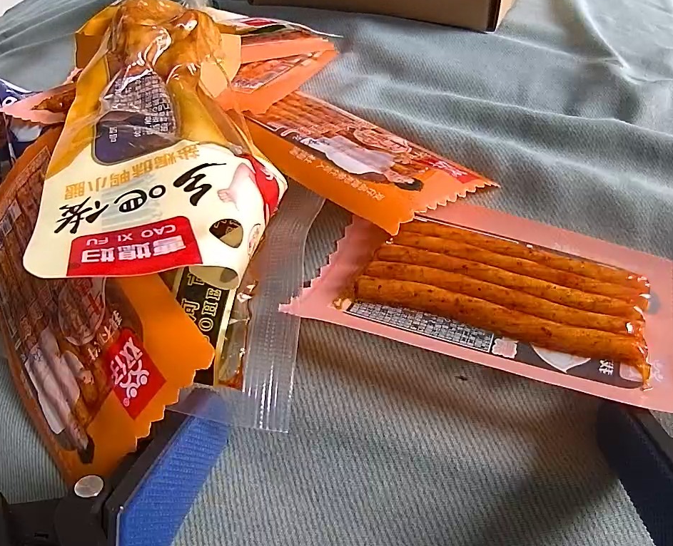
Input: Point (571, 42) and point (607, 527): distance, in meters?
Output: The distance is about 0.247 m.
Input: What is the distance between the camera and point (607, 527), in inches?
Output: Depth: 3.3 in.
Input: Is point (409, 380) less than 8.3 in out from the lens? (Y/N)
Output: Y
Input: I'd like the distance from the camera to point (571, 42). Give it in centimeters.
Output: 21.0 cm from the camera.
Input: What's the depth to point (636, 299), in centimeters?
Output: 11.2 cm or so.
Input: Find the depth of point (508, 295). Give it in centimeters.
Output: It's about 12.0 cm away.
